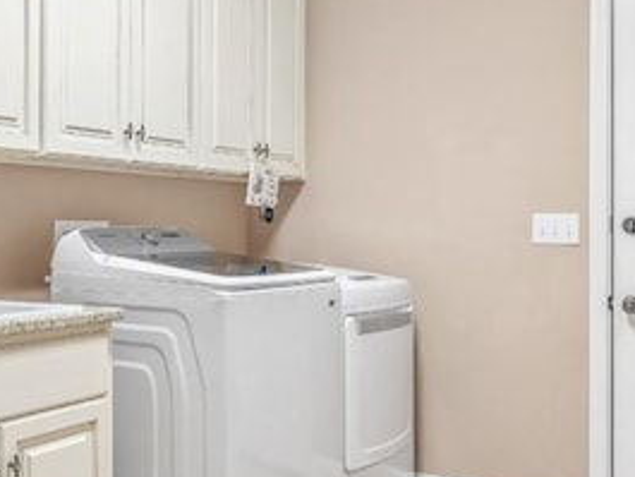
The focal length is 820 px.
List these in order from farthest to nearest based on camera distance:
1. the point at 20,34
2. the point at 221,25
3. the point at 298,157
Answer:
the point at 298,157 → the point at 221,25 → the point at 20,34

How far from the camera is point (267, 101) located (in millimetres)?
3366

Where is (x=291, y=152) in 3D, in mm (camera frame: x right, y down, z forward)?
(-122, -367, 3556)

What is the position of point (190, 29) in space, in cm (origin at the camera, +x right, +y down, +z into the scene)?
(-45, -74, 290)

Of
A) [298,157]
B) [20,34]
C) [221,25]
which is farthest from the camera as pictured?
[298,157]

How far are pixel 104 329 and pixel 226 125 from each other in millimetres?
1222

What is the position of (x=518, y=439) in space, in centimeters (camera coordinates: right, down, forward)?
(73, 76, 331)

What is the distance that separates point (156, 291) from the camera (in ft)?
7.51

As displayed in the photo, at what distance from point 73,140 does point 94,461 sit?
3.15 feet

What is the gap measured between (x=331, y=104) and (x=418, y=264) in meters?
0.78

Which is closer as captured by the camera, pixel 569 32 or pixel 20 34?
pixel 20 34

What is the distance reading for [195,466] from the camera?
2.23m

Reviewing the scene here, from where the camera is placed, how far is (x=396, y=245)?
353 cm

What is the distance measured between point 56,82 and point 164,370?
90 cm

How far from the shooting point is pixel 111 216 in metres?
3.01

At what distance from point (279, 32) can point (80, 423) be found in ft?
6.56

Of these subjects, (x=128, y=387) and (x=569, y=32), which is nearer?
(x=128, y=387)

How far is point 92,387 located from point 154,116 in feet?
3.47

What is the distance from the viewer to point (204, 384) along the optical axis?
222 cm

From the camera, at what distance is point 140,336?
2321mm

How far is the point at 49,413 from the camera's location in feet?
6.20

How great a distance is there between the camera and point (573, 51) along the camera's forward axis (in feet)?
10.5

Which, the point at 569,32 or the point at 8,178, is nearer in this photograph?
the point at 8,178
